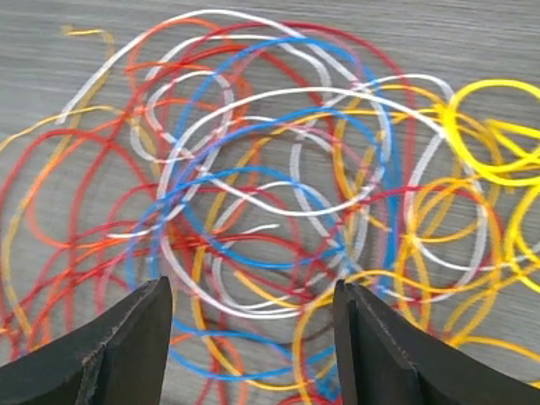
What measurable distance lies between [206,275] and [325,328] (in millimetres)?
71

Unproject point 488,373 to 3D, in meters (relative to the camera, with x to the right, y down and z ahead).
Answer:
(0.034, 0.027, 0.084)

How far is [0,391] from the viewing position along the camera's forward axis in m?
0.070

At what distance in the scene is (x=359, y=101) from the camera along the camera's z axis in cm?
29.2

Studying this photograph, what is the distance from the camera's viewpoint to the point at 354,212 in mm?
276

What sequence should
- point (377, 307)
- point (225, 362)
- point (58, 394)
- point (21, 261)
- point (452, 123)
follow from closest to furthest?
point (58, 394) → point (377, 307) → point (452, 123) → point (225, 362) → point (21, 261)

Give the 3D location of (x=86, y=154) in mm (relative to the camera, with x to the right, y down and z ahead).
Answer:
(-115, -30, 338)

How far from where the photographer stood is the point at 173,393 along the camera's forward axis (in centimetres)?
29.1

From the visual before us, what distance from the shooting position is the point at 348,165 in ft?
0.938

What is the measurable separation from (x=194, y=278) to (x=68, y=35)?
0.190 metres

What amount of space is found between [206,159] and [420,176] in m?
0.114

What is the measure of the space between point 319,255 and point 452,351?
0.186m

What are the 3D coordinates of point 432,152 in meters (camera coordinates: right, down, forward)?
(0.082, -0.025, 0.274)

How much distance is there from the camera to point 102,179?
1.084 ft

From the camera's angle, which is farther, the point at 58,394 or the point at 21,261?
the point at 21,261

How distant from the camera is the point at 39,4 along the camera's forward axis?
37.4 centimetres

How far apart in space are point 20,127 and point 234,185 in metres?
0.160

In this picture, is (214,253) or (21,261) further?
(21,261)

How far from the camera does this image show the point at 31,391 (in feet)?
0.231

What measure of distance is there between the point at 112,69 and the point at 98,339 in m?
0.279

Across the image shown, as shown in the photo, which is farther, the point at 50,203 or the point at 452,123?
the point at 50,203

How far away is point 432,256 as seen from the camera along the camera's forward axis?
10.44 inches

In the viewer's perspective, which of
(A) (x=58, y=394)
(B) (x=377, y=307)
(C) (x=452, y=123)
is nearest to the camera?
(A) (x=58, y=394)
